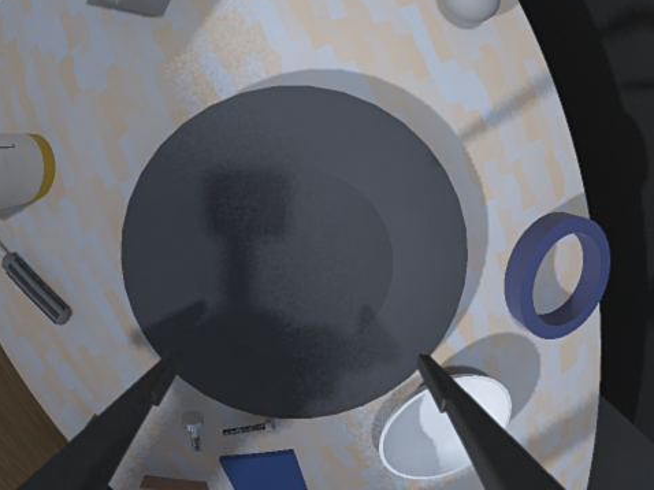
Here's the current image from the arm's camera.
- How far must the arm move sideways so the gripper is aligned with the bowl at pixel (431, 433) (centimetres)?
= right: 11.4
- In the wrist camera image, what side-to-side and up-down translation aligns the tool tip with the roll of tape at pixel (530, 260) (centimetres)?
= right: 16.1, then up: 1.2
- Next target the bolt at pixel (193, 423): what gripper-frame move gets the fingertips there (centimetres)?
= left: 8.7, then down: 12.3, then forward: 9.4
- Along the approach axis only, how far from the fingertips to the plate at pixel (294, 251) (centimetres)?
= 10.7
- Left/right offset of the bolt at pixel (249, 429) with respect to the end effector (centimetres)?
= left: 4.3
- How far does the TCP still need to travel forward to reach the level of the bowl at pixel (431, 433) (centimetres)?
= 11.1
